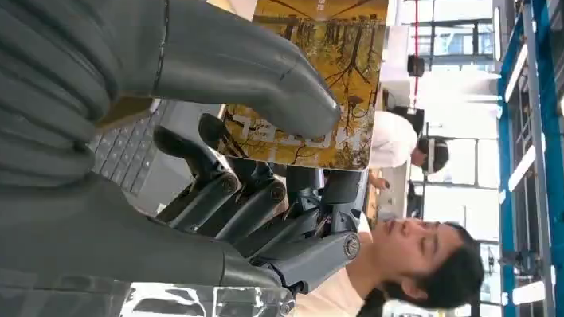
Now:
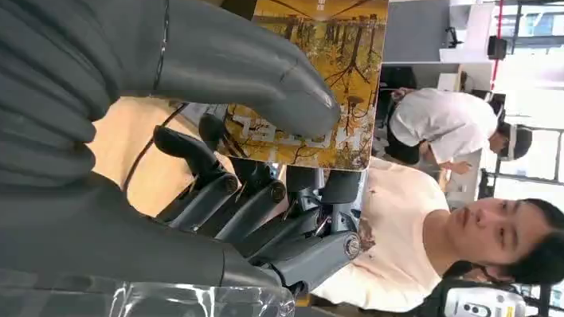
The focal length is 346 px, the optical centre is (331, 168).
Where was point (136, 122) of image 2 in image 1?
out of view
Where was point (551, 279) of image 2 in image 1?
[462, 293]
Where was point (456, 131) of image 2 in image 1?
[381, 147]
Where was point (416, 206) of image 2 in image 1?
hidden
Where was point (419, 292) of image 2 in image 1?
out of view
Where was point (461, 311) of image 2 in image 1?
out of view
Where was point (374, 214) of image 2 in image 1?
hidden
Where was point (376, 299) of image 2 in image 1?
out of view
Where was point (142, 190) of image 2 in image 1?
out of view
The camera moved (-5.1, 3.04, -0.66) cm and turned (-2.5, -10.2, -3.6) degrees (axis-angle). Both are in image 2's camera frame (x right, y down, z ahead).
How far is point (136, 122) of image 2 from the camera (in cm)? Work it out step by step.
Match in image 1: out of view, so can't triangulate
Depth ≈ 36.9 cm
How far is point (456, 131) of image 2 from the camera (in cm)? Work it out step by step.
Match in image 1: (381, 147)
Lens distortion: small
Corrected for the turn = (381, 147) rotated by (2.5, 10.2, 3.6) degrees = (448, 136)
Disparity in x = 448 - 456 = -8 px, too small to triangulate
Depth ≈ 190.7 cm
